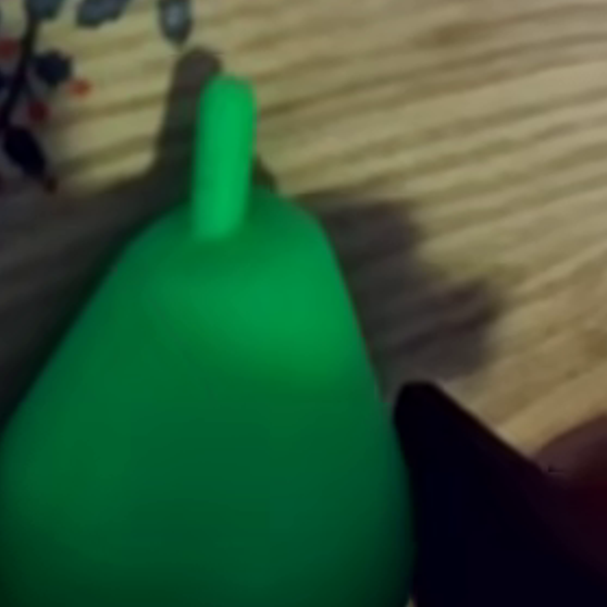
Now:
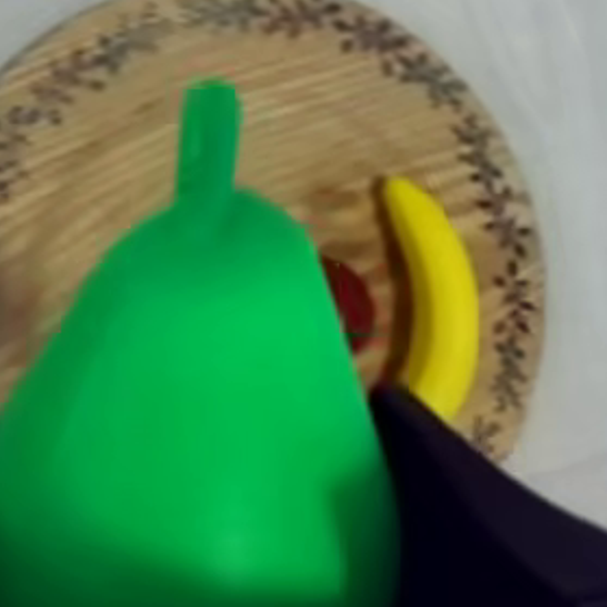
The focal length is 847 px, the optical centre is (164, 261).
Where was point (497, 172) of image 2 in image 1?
out of view
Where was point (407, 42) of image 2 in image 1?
out of view
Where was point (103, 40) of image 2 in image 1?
out of view
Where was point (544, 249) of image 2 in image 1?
out of view
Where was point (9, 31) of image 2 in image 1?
out of view
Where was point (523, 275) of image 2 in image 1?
out of view
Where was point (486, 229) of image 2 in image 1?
out of view
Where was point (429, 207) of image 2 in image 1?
out of view
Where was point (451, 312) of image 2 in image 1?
out of view
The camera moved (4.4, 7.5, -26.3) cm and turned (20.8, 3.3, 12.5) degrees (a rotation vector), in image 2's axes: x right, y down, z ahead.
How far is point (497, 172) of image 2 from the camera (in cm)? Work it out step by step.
Same point in image 1: out of view, so can't triangulate
Depth by eye ≈ 43.3 cm
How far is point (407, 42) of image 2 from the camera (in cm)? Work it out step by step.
Same point in image 1: out of view, so can't triangulate
Depth by eye ≈ 42.1 cm
